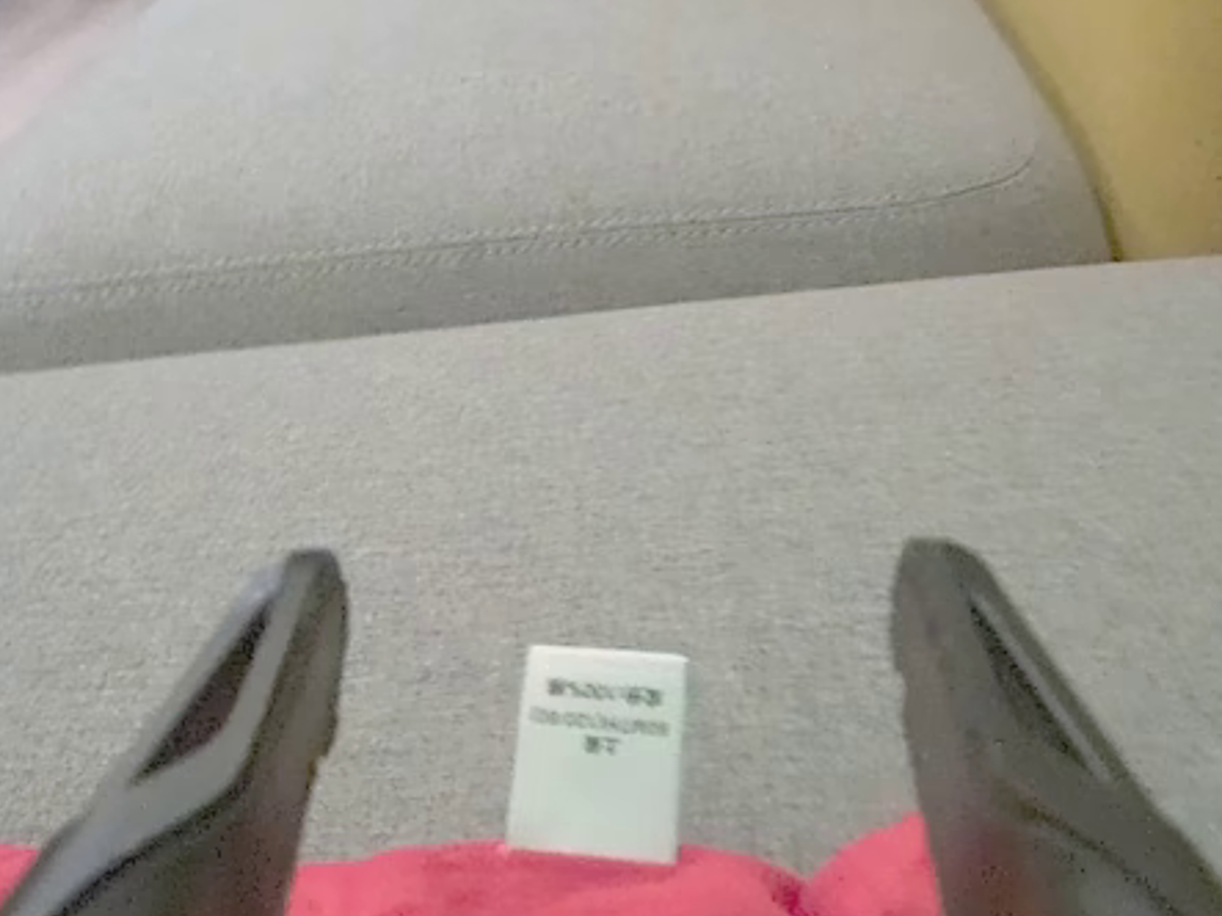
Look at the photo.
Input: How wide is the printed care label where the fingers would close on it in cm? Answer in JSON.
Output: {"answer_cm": 2.5}
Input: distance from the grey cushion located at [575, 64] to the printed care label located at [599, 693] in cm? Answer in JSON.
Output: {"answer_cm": 49.6}
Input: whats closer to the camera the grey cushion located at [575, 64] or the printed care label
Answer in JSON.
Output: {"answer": "printed care label"}
